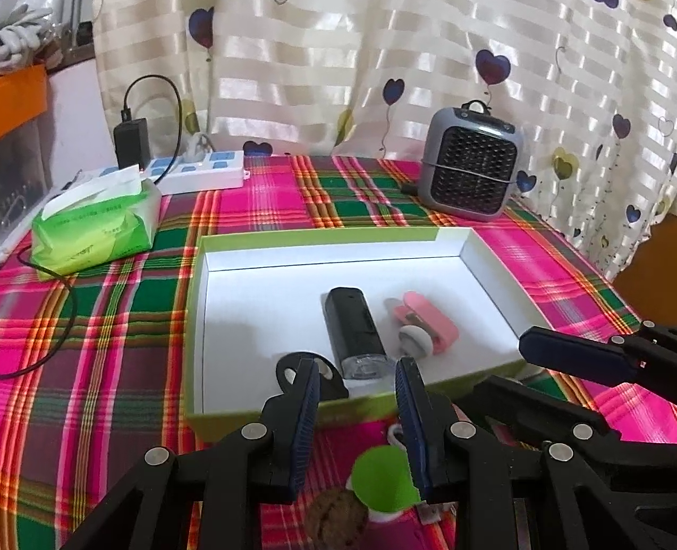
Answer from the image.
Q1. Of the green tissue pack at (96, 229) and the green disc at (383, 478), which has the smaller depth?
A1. the green disc

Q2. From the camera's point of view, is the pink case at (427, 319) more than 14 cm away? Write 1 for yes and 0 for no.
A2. 1

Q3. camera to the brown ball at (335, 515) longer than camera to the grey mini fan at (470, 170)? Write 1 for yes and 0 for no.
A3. 0

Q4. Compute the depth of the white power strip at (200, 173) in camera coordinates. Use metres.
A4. 0.362 m

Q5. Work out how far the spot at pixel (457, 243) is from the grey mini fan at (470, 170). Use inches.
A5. 4.4 in

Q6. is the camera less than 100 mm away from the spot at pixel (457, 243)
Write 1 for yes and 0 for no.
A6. 0

